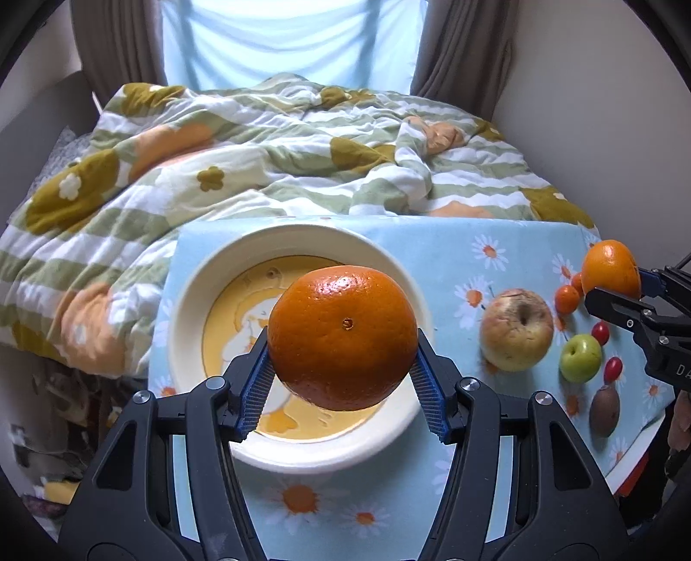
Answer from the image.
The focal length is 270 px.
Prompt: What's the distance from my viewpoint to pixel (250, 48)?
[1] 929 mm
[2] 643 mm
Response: 1

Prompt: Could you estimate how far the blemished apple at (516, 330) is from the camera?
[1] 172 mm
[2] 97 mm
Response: 1

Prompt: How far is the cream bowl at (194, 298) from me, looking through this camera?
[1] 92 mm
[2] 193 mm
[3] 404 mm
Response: 2

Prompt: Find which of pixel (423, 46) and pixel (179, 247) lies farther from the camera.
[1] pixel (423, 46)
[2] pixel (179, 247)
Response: 1

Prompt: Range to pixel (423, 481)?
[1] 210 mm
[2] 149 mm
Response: 2

